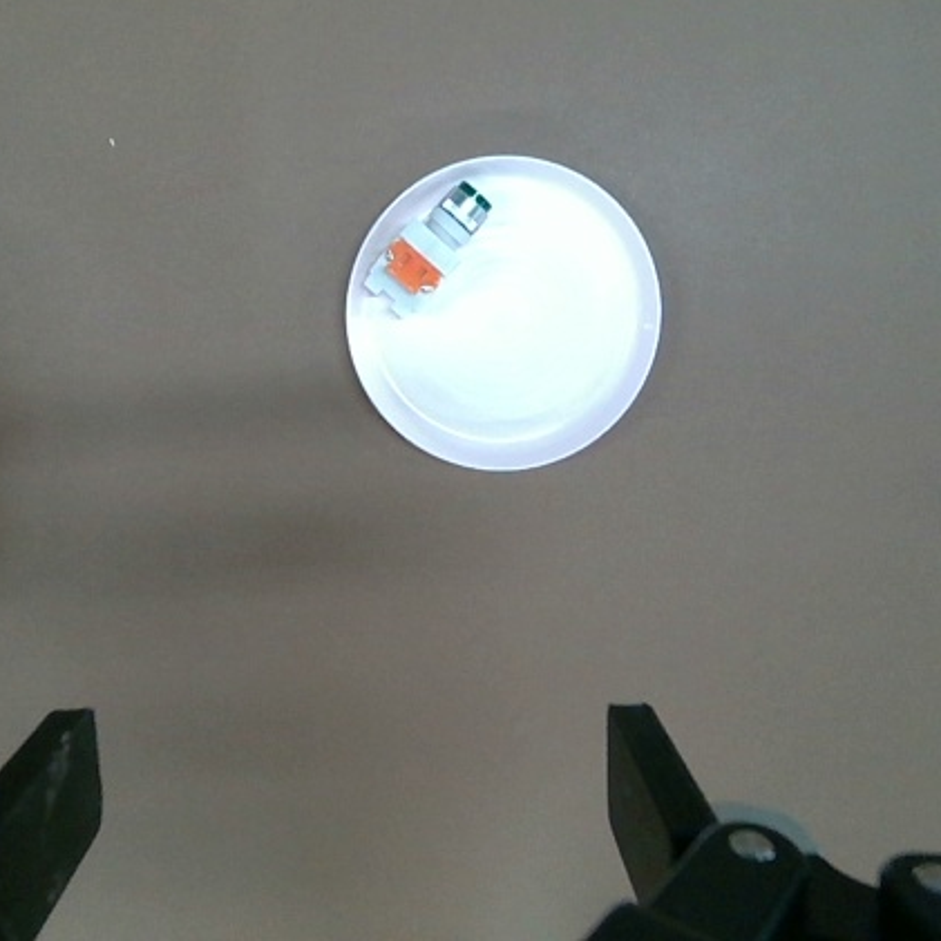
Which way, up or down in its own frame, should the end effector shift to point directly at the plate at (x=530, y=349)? Up.
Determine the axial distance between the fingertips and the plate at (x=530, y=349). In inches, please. Around 14.5in.
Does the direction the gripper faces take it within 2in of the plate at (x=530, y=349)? No.
